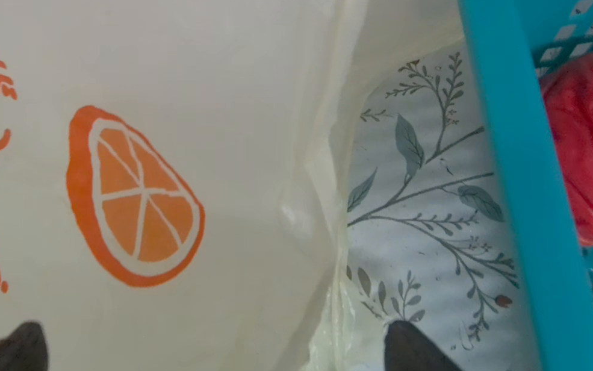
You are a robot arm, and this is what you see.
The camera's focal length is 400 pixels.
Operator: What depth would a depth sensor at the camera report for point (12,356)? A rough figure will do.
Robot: 7 cm
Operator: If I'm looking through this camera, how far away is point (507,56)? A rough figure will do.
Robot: 11 cm
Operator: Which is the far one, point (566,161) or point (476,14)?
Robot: Point (566,161)
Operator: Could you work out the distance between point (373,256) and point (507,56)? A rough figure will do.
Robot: 12 cm
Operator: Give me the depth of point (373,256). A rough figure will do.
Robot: 22 cm
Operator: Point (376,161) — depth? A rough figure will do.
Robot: 22 cm
